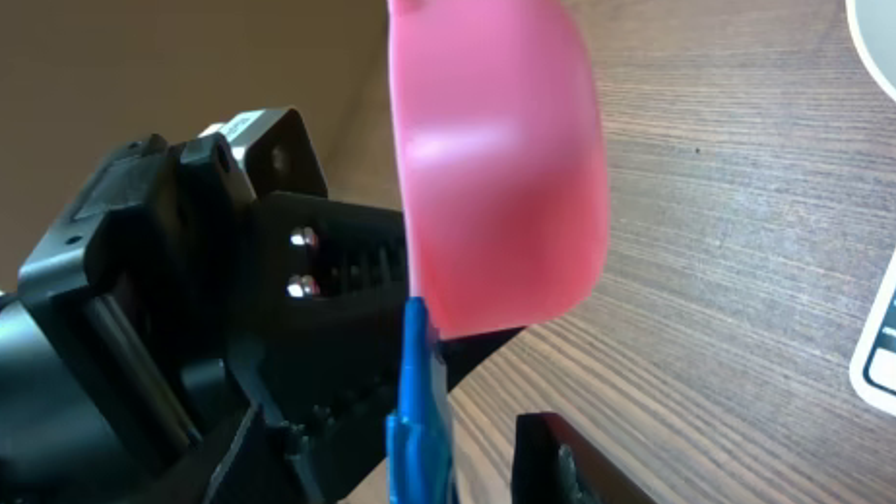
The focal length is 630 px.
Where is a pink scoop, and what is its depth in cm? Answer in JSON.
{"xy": [503, 171], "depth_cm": 10.1}
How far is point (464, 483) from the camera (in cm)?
41.2
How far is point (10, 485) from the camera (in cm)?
13.3
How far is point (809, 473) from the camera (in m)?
0.248
